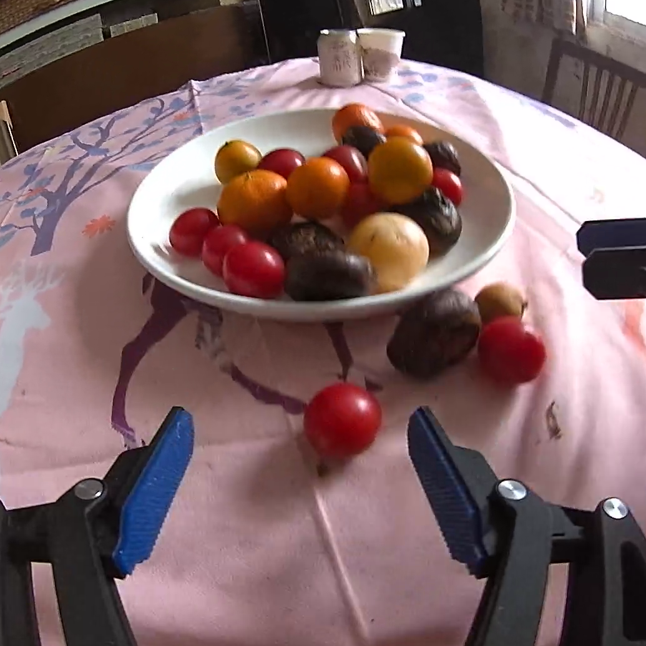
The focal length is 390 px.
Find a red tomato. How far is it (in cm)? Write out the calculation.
Location: (341, 423)
Opposite edges: (303, 420), (381, 420)
Size in the image = 381 − 303 = 78 px
True size ≈ 2.9 cm
Depth = focal length × true size / size in the image = 390 × 2.9 / 78 = 14.5 cm
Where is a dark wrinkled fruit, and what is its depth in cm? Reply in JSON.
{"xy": [435, 336], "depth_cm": 14.5}
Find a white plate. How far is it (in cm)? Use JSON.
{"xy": [181, 183], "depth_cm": 27.7}
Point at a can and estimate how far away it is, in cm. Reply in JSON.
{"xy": [337, 45], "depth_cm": 45.7}
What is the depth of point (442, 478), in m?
0.08
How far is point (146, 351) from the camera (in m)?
0.20
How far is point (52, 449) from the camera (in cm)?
15.6
